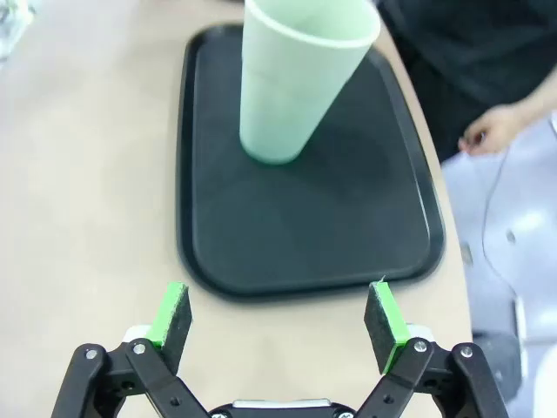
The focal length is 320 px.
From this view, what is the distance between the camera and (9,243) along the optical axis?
235 millimetres

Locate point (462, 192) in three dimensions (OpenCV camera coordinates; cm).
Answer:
(95.2, -12.6, 145.2)

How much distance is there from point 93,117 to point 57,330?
22.7cm

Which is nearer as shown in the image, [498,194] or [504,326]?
[504,326]

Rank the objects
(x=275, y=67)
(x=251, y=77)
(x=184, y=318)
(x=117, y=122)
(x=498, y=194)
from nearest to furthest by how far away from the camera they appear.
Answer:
(x=184, y=318), (x=275, y=67), (x=251, y=77), (x=117, y=122), (x=498, y=194)

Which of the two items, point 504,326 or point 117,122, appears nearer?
point 117,122

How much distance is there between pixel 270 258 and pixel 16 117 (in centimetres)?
36.0

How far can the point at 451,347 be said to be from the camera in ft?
0.95

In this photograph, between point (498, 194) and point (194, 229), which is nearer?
point (194, 229)

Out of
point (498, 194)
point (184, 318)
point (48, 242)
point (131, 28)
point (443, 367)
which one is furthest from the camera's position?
point (498, 194)

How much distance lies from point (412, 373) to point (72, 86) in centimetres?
42.3

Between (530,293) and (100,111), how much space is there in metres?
2.01

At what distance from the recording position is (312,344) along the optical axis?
268 millimetres

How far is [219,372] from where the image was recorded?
247 mm

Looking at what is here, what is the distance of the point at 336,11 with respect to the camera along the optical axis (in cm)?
19.8

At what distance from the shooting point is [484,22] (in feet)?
1.01

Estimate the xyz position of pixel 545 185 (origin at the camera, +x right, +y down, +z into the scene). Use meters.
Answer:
(1.891, -0.222, 1.662)

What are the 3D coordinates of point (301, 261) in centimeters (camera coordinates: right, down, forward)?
(1.9, 4.0, 28.2)

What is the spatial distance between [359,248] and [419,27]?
1.198ft

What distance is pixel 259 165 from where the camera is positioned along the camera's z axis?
12.07 inches

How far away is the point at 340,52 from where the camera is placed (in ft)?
0.55

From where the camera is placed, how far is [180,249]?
0.844ft

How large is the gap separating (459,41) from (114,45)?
48.0 centimetres
